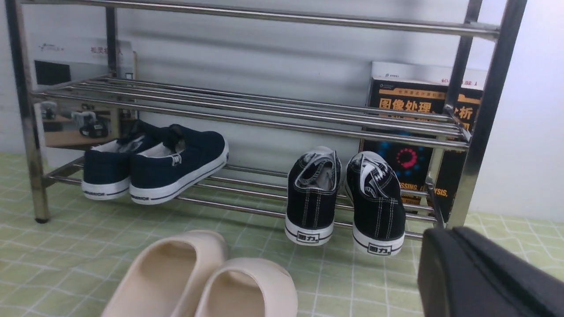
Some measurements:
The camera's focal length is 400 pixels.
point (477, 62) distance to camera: 0.74 m
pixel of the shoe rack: (484, 110)
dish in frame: no
